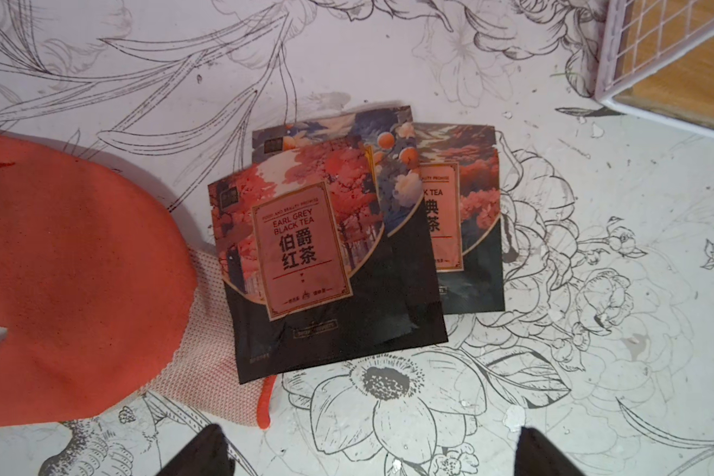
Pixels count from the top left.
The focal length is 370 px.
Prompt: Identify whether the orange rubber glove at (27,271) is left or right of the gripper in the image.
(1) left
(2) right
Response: (1)

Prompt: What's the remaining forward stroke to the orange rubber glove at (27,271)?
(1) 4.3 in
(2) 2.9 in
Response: (2)

